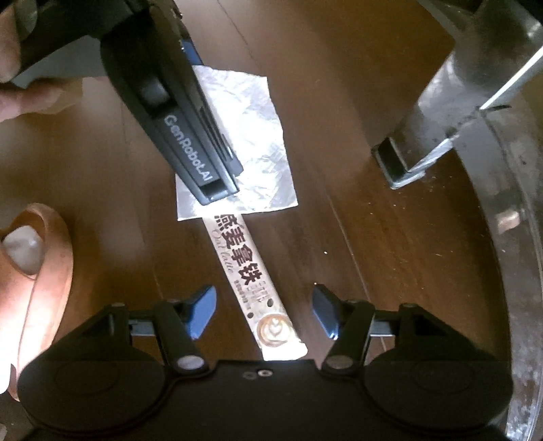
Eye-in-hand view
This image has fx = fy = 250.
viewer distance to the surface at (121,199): 167 millimeters
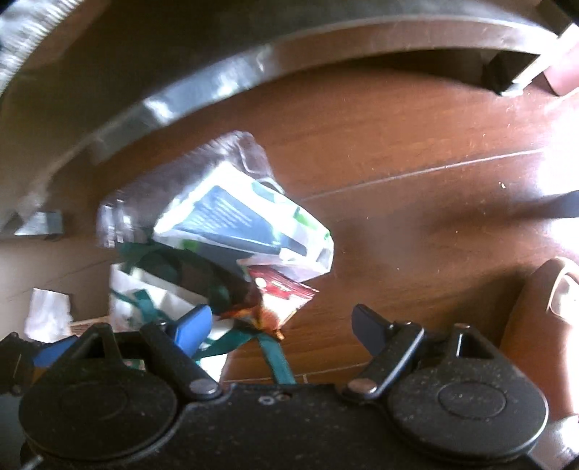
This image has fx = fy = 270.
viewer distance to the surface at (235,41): 106 millimeters
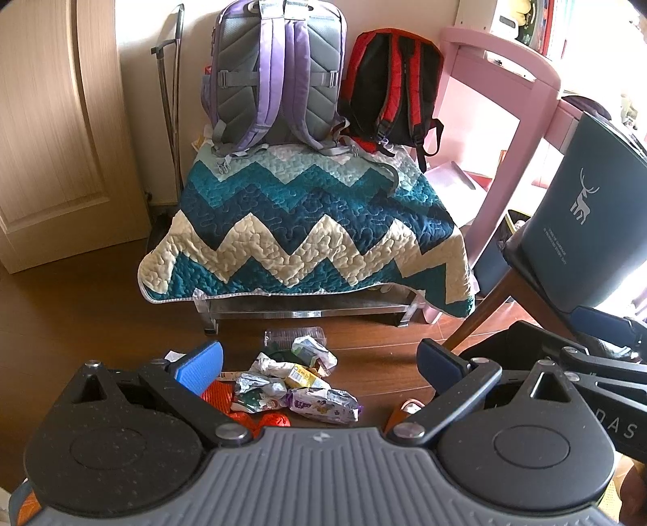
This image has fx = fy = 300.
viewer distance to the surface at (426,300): 743 millimeters
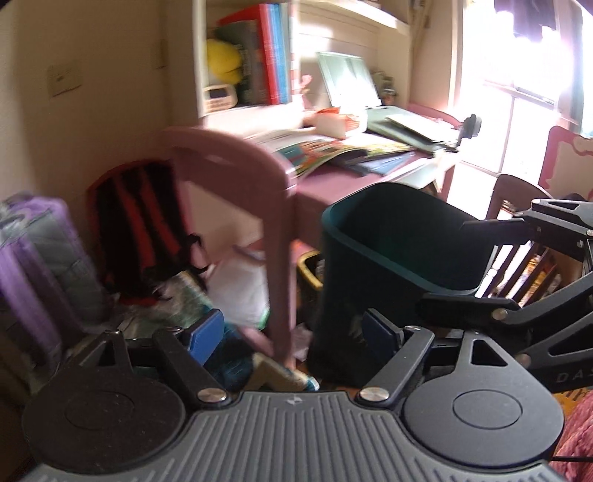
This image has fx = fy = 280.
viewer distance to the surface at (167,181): 672 millimeters
